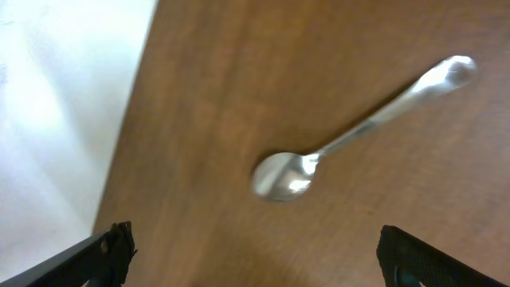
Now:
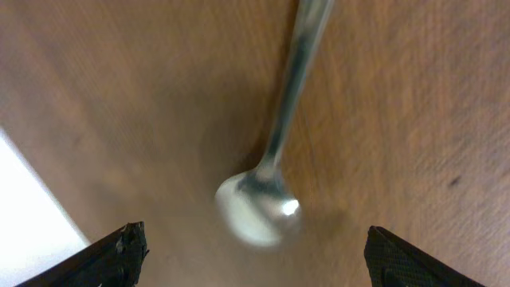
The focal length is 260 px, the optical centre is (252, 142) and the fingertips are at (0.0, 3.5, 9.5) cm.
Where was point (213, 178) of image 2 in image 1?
[270, 149]
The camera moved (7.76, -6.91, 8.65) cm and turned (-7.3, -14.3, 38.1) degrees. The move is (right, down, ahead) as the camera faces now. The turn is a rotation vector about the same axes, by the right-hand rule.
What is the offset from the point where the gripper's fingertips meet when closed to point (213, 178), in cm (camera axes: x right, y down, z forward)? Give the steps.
In image 1: (270, 149)
Lens distortion: small
Corrected for the turn = (270, 149) rotated by (7.3, 14.3, -38.1) degrees = (323, 83)
Parallax in x = 323 - 213 = 110 px
Pixels from centre = 323 - 252 = 71 px
Depth = (focal length · move right - pixels from centre · move ahead) / parallax = (260 · 7.76 - 71 · 8.65) / 110 = (2017.6 - 614.15) / 110 = 1403.45 / 110 = 12.8 cm
Right of the camera = (x - centre x) · depth / focal length = (213 - 252) · 12.8 / 260 = -1.9 cm
Down from the camera = (y - centre y) · depth / focal length = (178 - 142) · 12.8 / 260 = 1.8 cm
From the fingertips = (right, down, depth) - fingertips = (-1.9, 1.8, 12.8) - (0.0, 3.5, 9.5) = (-1.9, -1.7, 3.3) cm
Between the fingers? no
